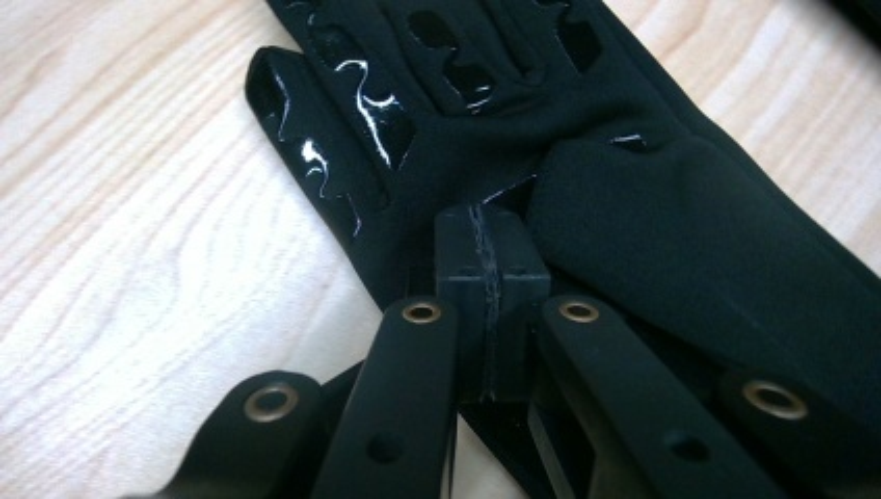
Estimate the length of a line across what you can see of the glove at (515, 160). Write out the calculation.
True span ≈ 15.6 cm
Edges: (248, 95), (831, 237)
Span in the image = √((831 − 248)² + (237 − 95)²) = 600 px
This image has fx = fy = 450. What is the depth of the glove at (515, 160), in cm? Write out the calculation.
Depth = focal length × true span ÷ span in the image = 450 × 15.6 ÷ 600 = 11.7 cm
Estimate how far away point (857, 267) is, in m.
0.109
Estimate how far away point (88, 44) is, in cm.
12.9
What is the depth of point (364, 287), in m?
0.110
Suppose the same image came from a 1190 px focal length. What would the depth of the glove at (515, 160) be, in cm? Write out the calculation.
Depth = focal length × true span ÷ span in the image = 1190 × 15.6 ÷ 600 = 30.9 cm
